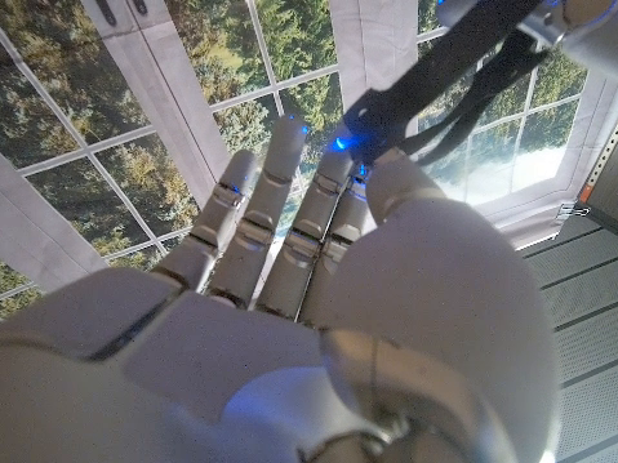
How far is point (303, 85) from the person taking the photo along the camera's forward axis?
19.91 inches

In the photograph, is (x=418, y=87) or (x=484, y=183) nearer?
(x=418, y=87)

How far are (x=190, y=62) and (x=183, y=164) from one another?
0.158m

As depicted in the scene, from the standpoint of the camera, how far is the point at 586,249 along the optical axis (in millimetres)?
1604

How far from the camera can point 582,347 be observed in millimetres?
1289

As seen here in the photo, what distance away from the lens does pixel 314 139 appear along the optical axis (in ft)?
1.839

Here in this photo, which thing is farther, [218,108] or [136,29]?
[218,108]

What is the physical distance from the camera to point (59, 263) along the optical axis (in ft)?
1.955

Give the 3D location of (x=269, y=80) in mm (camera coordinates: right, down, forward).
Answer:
(-66, -231, 490)

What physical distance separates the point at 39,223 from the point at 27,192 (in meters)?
0.060

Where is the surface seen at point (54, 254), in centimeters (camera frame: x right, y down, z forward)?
(-50.4, 4.3, 58.4)

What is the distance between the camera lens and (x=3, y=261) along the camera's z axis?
56.6 cm

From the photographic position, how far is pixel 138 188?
1.786 feet

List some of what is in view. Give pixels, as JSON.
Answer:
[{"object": "strap", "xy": [445, 58]}]

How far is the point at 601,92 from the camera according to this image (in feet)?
2.079

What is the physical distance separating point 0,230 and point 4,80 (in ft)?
0.851

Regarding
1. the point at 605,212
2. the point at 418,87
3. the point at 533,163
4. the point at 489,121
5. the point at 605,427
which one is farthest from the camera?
the point at 605,212

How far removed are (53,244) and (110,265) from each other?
0.324 ft
